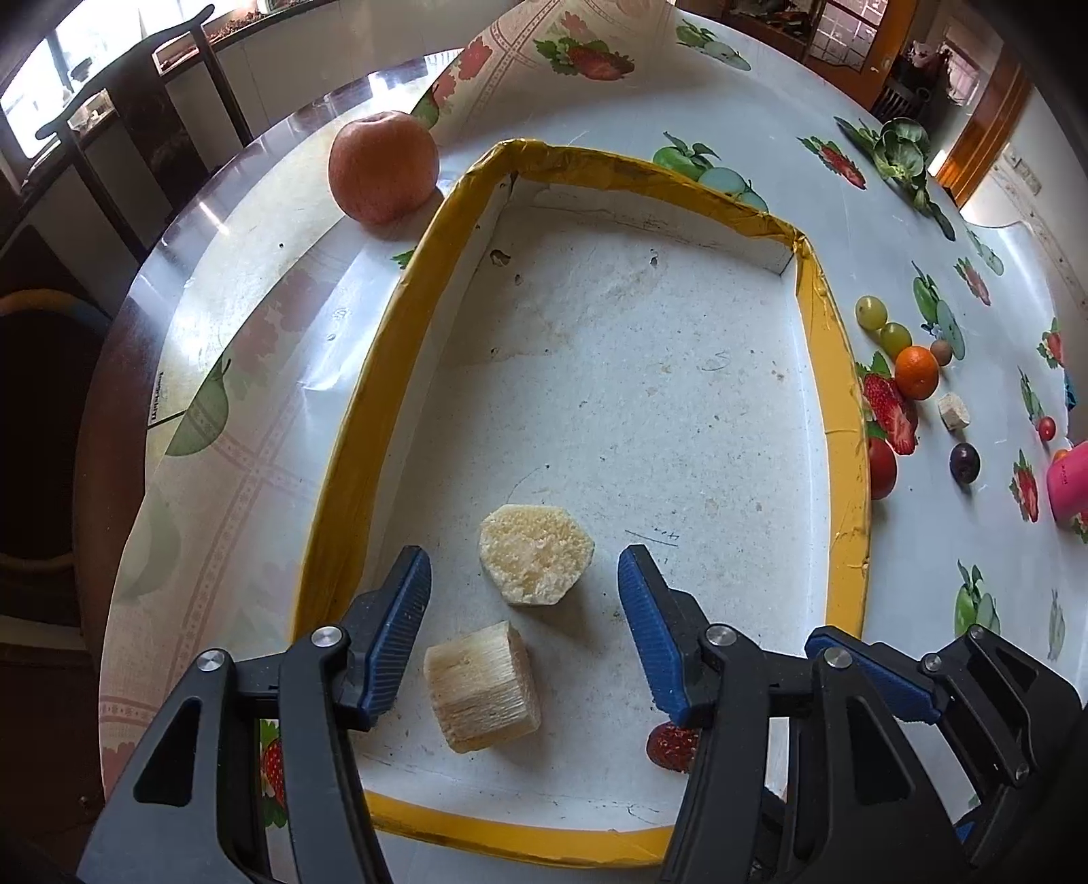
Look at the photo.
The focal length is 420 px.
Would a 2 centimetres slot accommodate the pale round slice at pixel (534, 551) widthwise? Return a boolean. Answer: False
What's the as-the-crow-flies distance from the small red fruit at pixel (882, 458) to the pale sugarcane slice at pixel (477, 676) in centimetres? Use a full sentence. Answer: Measured in 3D, the distance from the small red fruit at pixel (882, 458) to the pale sugarcane slice at pixel (477, 676) is 20.2 centimetres.
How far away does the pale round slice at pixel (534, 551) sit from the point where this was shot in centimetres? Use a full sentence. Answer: The pale round slice at pixel (534, 551) appears at a camera distance of 12.2 centimetres.
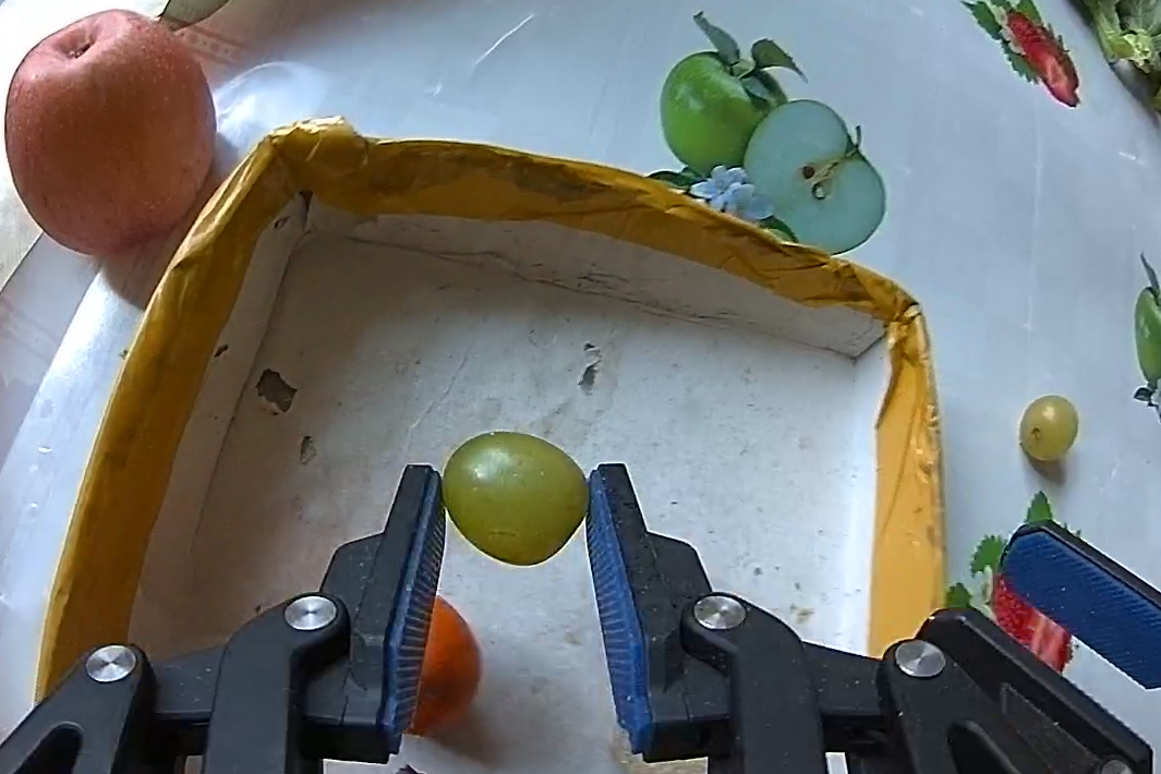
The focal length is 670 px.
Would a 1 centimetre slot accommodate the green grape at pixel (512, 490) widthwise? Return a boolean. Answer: False
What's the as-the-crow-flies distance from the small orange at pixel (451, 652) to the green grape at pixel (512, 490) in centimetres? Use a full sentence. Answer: Measured in 3D, the distance from the small orange at pixel (451, 652) to the green grape at pixel (512, 490) is 4.3 centimetres.
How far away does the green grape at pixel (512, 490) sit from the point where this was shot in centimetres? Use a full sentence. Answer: The green grape at pixel (512, 490) appears at a camera distance of 11.3 centimetres.
